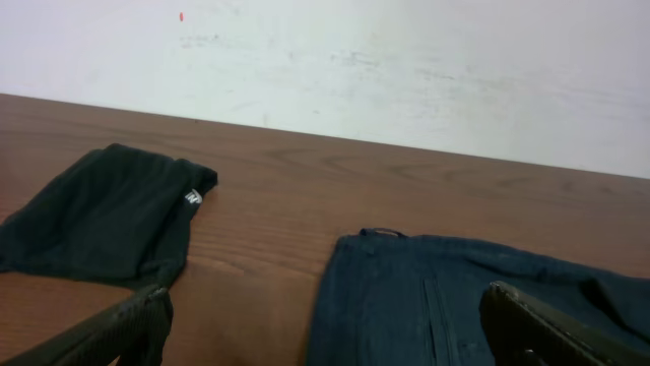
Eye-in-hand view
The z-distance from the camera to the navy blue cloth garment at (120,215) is 0.315 metres.
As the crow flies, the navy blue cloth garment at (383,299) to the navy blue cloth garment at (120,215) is 0.261 metres.
